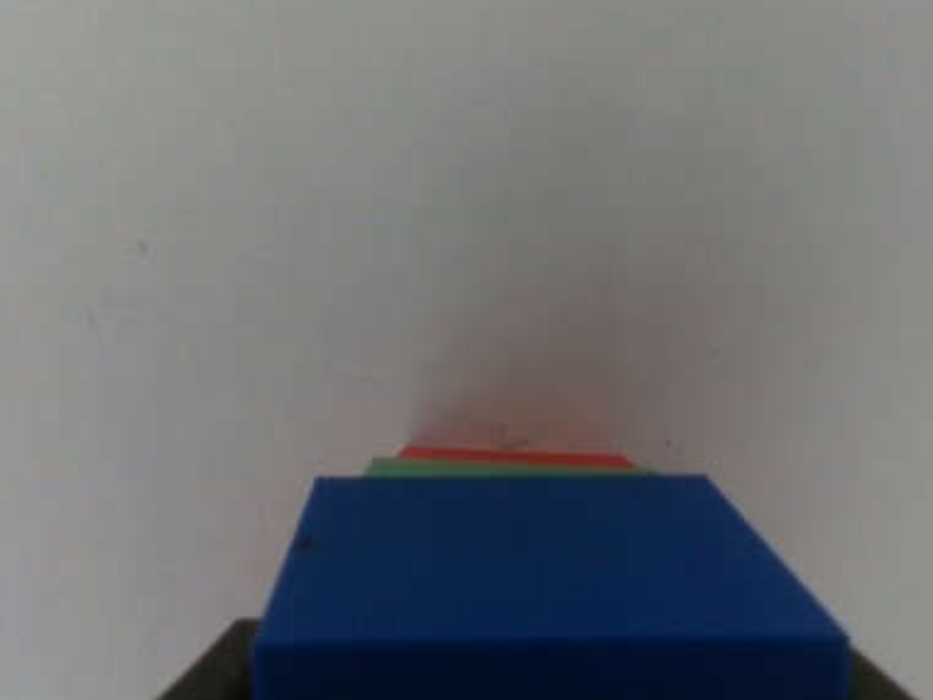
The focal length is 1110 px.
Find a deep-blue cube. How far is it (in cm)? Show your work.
Location: (554, 657)
Opposite edges: (253, 667), (848, 661)
Size in the image = √((848 - 253)² + (667 - 661)²) = 595 px
Real size ≈ 5.3 cm
Distance = focal length · real size / size in the image = 1110 · 5.3 / 595 = 9.9 cm
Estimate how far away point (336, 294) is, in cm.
23.5
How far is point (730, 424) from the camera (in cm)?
23.5
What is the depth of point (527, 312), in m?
0.234
